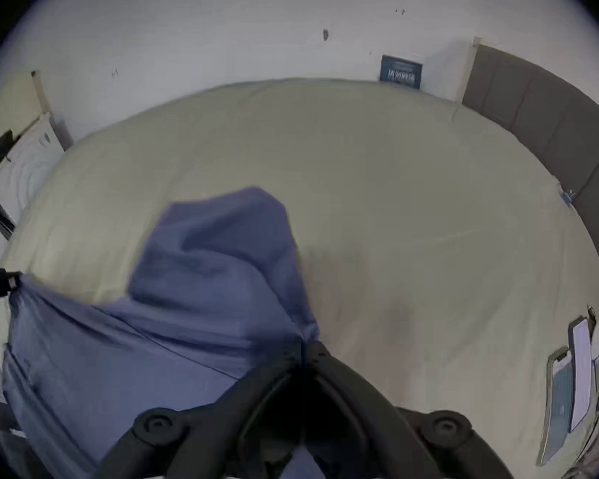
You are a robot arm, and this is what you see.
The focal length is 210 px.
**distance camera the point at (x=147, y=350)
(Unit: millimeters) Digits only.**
141

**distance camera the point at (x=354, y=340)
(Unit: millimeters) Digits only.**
132

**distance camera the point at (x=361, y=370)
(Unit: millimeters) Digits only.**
120

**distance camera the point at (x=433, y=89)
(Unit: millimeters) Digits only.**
619

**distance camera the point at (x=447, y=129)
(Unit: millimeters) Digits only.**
329

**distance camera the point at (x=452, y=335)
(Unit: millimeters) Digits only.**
124

